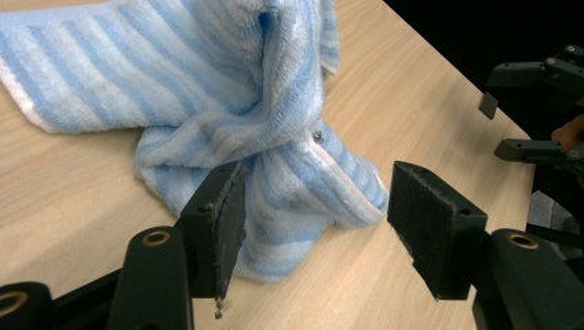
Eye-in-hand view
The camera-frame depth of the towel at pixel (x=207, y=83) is 17.7 cm.
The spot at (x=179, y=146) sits 15.0 cm from the camera.
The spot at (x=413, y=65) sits 34.5 cm from the camera.
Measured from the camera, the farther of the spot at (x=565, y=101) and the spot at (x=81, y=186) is the spot at (x=565, y=101).
